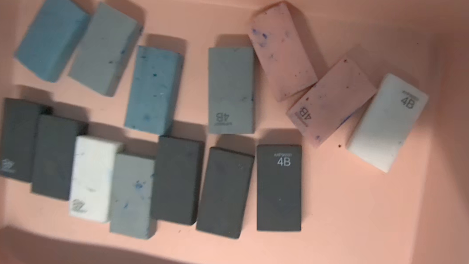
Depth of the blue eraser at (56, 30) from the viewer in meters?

0.172

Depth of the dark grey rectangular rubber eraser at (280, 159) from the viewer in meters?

0.164

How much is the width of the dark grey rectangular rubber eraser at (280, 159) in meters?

0.024

